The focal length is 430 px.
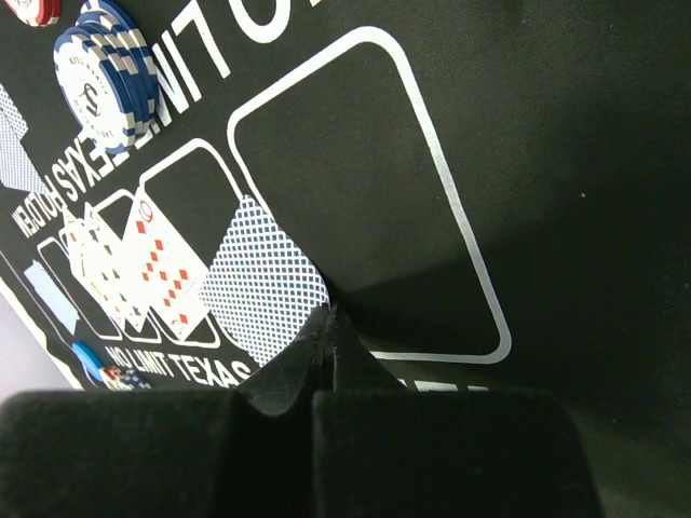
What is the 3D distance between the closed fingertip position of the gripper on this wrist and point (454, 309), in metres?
0.05

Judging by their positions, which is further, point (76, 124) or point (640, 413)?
point (76, 124)

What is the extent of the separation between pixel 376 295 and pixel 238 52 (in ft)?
0.27

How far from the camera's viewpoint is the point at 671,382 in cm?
9.3

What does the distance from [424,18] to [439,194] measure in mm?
38

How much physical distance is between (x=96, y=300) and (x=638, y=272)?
34.9 centimetres

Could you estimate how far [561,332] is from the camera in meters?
0.10

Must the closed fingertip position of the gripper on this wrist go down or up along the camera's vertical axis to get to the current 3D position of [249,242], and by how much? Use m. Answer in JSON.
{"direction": "up", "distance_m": 0.027}

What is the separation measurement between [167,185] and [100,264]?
5.38 inches

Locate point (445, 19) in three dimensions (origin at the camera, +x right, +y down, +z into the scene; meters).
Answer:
(0.019, -0.048, 0.083)

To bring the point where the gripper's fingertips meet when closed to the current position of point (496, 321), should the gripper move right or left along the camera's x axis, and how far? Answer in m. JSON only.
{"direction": "right", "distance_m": 0.045}

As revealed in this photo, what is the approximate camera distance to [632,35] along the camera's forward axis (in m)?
0.07

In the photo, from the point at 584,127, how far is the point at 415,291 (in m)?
0.06

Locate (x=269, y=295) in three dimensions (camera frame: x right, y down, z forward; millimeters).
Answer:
(-32, 14, 170)

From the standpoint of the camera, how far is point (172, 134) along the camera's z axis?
156 millimetres

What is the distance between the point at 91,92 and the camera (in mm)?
143

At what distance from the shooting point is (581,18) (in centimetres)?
7.1

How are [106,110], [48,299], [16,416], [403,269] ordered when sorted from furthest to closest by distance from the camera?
1. [48,299]
2. [106,110]
3. [403,269]
4. [16,416]

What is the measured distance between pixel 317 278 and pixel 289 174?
0.04 meters

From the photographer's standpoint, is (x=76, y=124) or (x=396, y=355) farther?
(x=76, y=124)

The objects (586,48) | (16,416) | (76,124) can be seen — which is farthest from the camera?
(76,124)

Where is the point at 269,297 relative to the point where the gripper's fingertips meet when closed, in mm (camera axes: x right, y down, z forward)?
(-26, -5, 22)

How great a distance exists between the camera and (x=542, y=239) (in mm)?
94

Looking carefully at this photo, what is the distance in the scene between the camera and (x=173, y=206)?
0.599 ft

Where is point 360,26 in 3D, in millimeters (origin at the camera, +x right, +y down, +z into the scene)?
(3, -52, 94)

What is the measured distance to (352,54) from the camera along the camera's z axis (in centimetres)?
9.8

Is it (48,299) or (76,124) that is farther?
(48,299)
